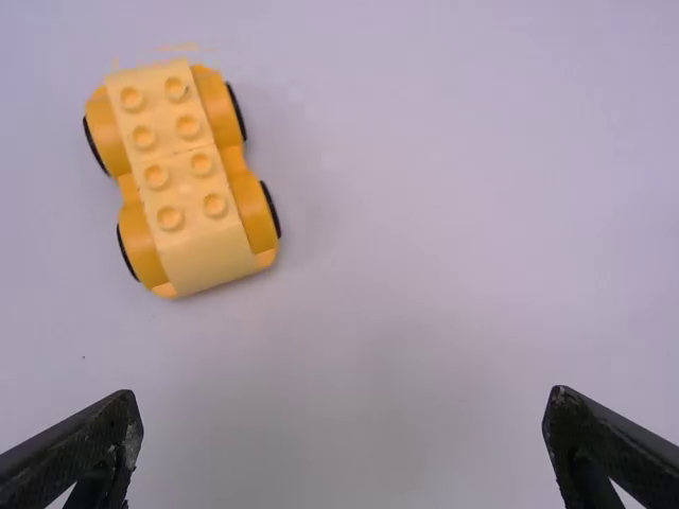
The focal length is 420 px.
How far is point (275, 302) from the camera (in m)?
0.187
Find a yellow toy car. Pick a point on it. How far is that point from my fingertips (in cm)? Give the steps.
Where the fingertips would meet: at (343, 411), depth: about 9.5 cm
Yellow toy car: at (189, 192), depth: about 15.1 cm
Forward = object depth - fingertip depth = 15.1 - 9.5 = 5.6 cm
Right of the fingertips: about -5.6 cm
Down from the fingertips: about -5.9 cm
Straight-line distance = sqrt(forward^2 + right^2 + down^2) = sqrt(5.6^2 + (-5.6)^2 + (-5.9)^2) = 9.9 cm
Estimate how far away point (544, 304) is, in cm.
20.8
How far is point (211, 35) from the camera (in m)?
0.206
